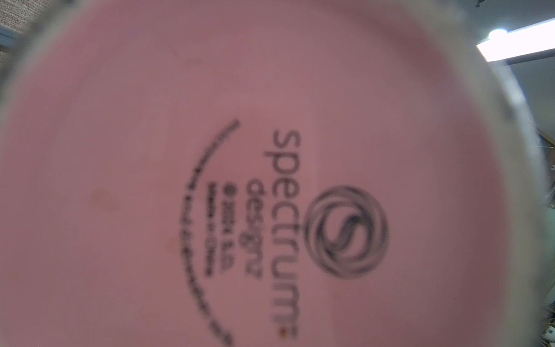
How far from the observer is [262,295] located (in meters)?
0.041

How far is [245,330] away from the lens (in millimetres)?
42

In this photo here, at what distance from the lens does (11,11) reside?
0.367 m

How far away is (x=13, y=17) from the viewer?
374 mm

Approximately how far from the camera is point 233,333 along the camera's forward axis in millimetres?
42

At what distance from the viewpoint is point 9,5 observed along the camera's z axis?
0.361 m

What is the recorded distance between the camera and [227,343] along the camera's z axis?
0.042 m
